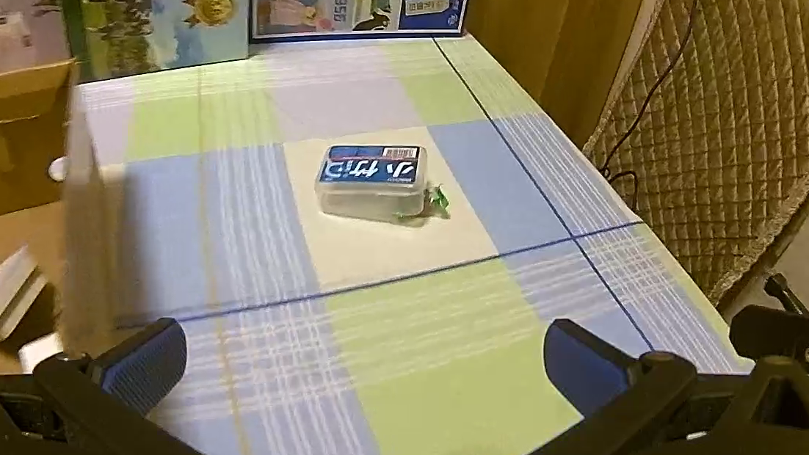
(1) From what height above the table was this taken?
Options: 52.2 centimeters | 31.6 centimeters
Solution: 31.6 centimeters
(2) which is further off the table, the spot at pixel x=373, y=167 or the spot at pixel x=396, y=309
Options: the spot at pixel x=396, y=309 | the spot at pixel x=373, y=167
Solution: the spot at pixel x=373, y=167
